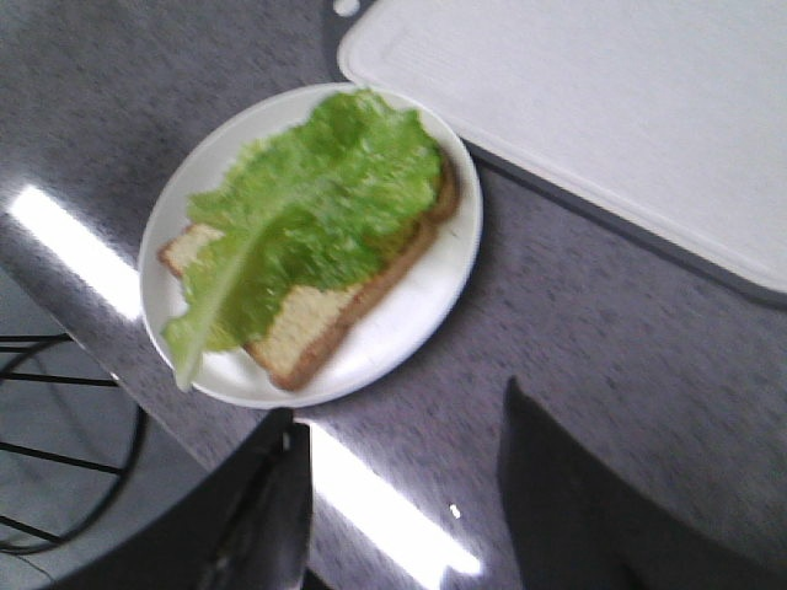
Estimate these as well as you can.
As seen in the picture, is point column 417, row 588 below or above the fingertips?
below
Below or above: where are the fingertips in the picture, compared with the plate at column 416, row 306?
below
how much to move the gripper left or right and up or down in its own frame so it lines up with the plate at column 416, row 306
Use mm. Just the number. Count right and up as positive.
[8, -42]
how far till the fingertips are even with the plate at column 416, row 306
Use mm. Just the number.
169
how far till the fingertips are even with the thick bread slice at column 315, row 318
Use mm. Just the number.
160
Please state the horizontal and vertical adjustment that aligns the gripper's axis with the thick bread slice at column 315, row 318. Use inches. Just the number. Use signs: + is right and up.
[-1.5, -1.8]
